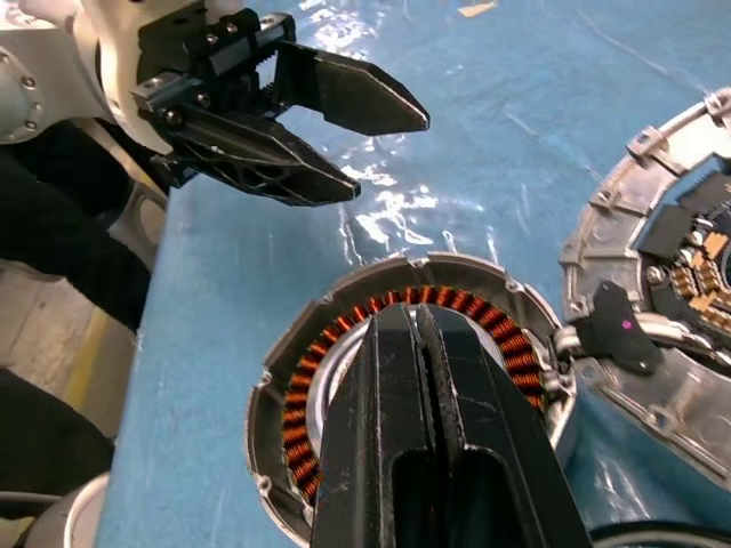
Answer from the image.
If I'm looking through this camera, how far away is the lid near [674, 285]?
10.5 centimetres
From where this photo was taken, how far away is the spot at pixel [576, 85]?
25.6 centimetres
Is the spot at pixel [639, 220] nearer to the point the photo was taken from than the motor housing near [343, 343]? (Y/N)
Y
